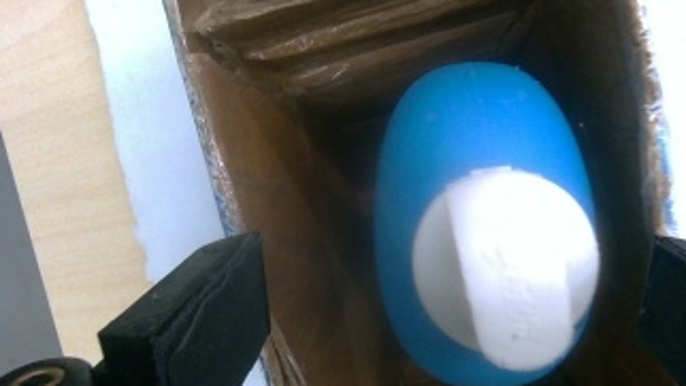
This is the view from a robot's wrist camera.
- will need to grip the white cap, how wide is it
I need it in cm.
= 3.2
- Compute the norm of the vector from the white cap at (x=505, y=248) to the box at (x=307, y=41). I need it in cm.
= 10.2
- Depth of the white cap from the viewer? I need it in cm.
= 7.4
